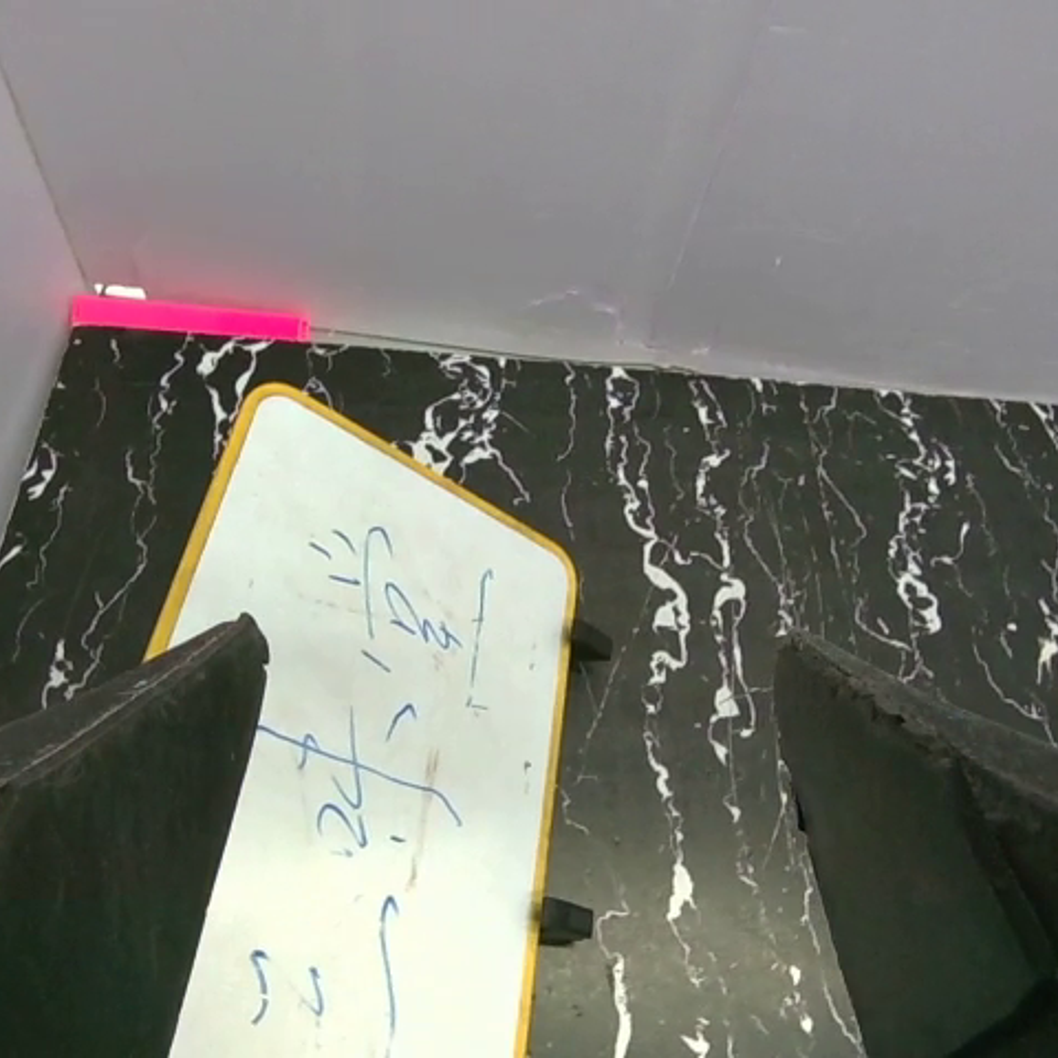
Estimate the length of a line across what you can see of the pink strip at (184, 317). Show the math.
Real size ≈ 15.8 cm
Edges: (71, 309), (309, 327)
Size in pixels = √((309 − 71)² + (327 − 309)²) = 239 px
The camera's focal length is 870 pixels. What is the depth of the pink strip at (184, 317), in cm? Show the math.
Distance = focal length × real size / size in pixels = 870 × 15.8 / 239 = 57.5 cm
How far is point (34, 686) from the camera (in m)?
0.454
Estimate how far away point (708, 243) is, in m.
0.560
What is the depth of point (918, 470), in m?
0.615
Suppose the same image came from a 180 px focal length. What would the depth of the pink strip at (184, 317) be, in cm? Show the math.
Distance = focal length × real size / size in pixels = 180 × 15.8 / 239 = 11.9 cm
